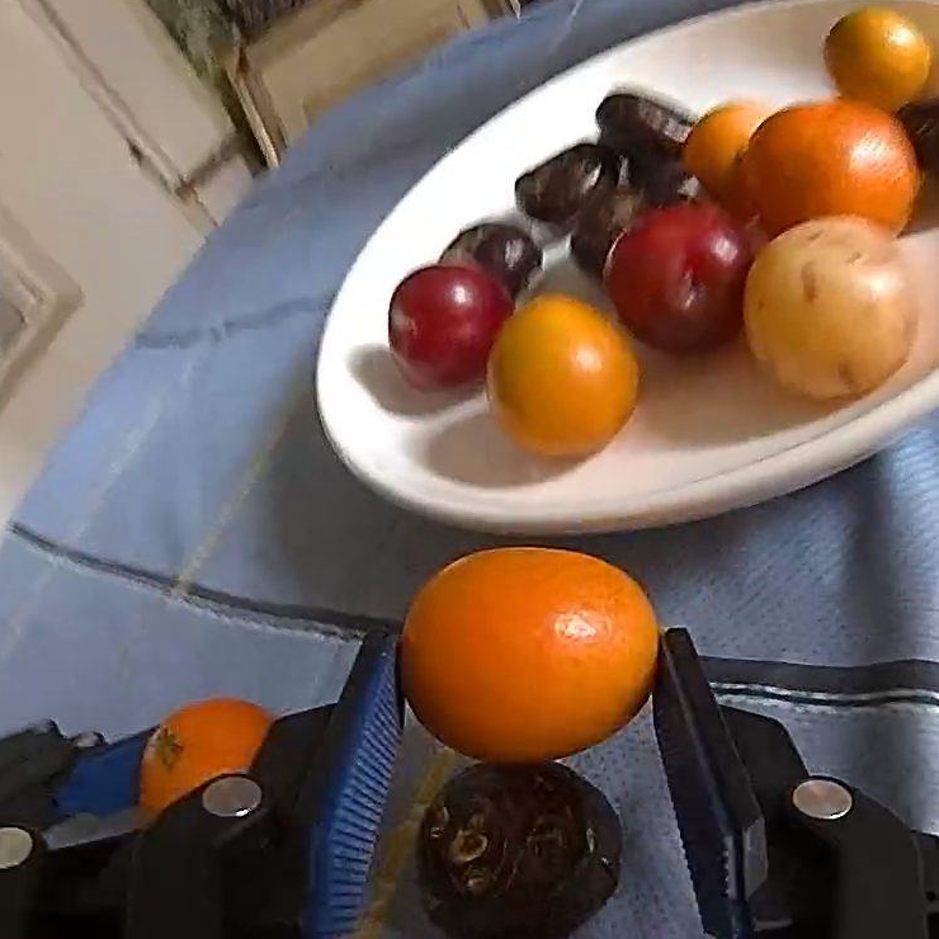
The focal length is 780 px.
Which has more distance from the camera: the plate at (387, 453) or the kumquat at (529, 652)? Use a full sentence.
In terms of distance to the camera, between the kumquat at (529, 652) and the plate at (387, 453) the larger belongs to the plate.
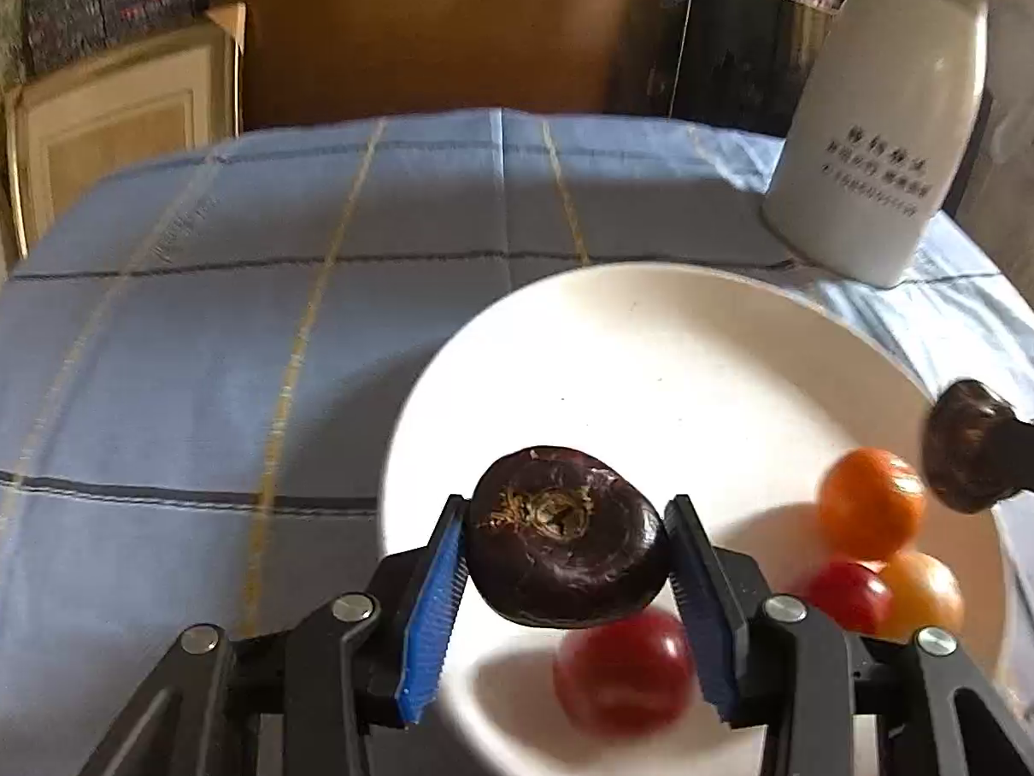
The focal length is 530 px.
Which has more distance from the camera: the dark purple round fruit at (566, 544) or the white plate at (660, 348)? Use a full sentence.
In terms of distance to the camera, between the white plate at (660, 348) and the dark purple round fruit at (566, 544) the larger belongs to the white plate.
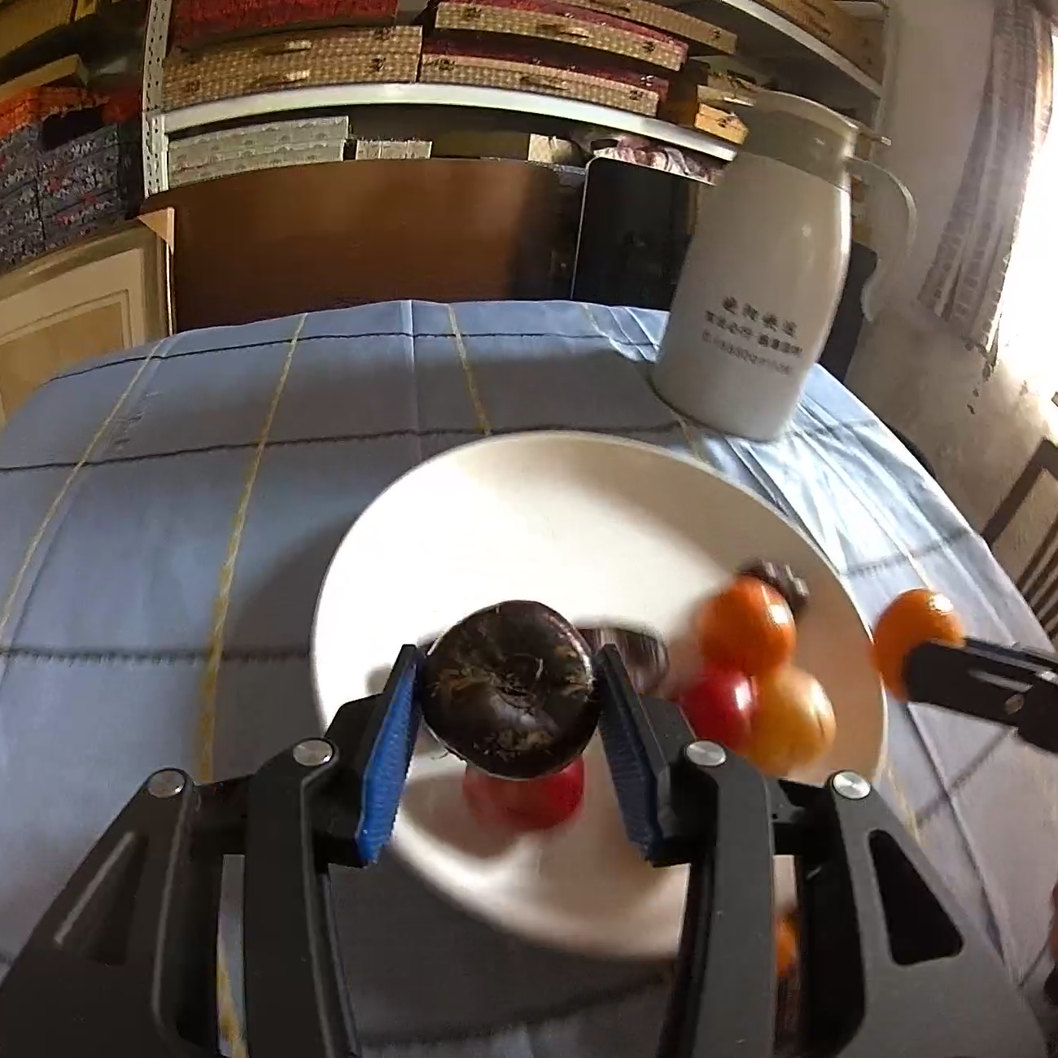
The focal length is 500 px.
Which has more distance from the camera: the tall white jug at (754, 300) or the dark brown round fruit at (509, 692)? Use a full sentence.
In terms of distance to the camera, between the dark brown round fruit at (509, 692) and the tall white jug at (754, 300) the larger belongs to the tall white jug.
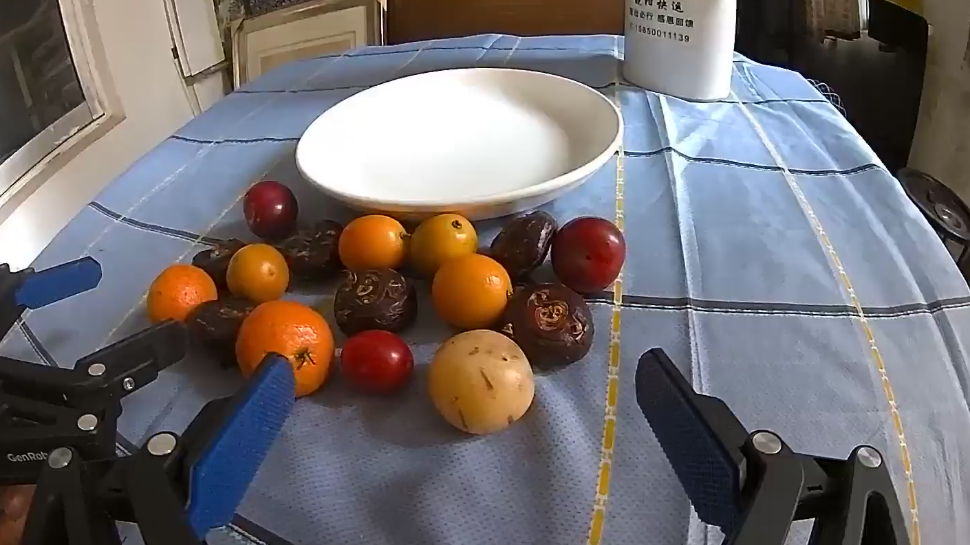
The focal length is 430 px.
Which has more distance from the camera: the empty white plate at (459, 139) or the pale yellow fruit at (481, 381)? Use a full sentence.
In terms of distance to the camera, between the pale yellow fruit at (481, 381) and the empty white plate at (459, 139) the larger belongs to the empty white plate.
